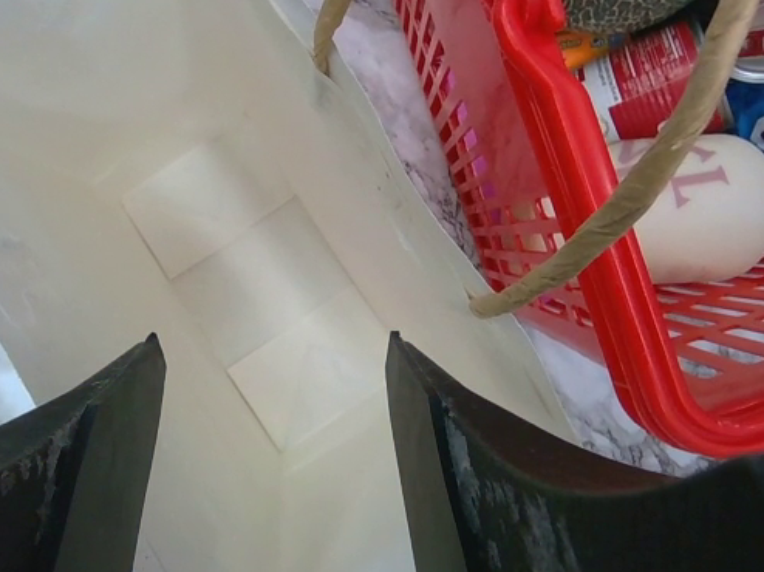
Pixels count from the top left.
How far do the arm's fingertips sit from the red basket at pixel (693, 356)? Roughly 176 mm.
